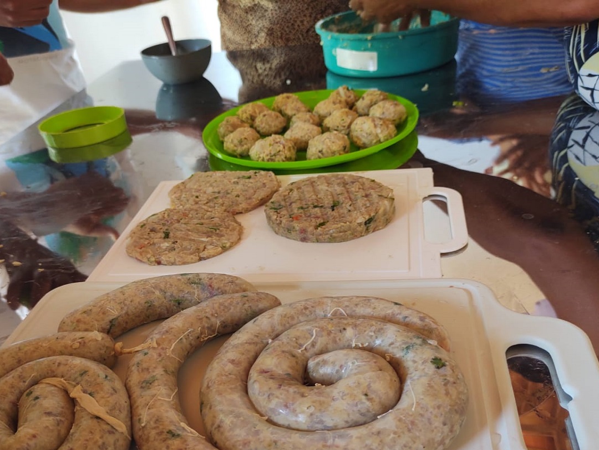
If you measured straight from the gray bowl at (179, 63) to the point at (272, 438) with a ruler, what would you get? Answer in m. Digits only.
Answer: 0.787
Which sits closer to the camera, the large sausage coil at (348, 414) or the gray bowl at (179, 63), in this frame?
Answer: large sausage coil
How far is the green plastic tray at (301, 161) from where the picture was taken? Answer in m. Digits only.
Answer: 0.731
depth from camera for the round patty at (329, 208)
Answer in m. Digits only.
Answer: 0.629
